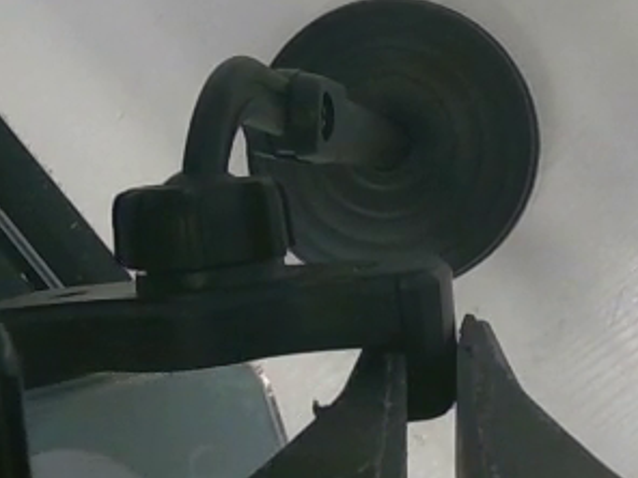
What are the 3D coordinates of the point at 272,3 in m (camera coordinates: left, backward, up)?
(0.018, -0.343, 0.095)

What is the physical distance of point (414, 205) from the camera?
1.051ft

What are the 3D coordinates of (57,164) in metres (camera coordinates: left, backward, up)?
(0.110, -0.377, 0.032)

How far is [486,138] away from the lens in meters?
0.312

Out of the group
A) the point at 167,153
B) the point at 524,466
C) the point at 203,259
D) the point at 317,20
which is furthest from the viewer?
the point at 167,153

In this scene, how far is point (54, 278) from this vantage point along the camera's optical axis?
38.2 cm

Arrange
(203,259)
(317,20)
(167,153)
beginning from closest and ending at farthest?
(203,259)
(317,20)
(167,153)

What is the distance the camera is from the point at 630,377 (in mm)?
308

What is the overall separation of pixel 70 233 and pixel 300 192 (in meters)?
0.110

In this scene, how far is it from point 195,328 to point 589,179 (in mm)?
221

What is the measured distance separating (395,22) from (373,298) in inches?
8.42

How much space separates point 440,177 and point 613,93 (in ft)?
0.237

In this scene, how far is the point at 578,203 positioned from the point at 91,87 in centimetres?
20.8

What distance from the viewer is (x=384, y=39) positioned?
0.322 metres

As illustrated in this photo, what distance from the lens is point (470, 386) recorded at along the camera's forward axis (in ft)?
0.353

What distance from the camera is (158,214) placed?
0.134m

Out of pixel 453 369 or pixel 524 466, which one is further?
pixel 453 369

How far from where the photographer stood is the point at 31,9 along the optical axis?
376 mm

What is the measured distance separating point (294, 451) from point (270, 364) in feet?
0.867

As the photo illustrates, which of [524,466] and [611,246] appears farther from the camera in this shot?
[611,246]

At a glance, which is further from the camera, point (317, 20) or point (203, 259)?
point (317, 20)

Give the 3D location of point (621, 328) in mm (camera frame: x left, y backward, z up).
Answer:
(-115, -308, -34)

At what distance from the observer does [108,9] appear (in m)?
0.365
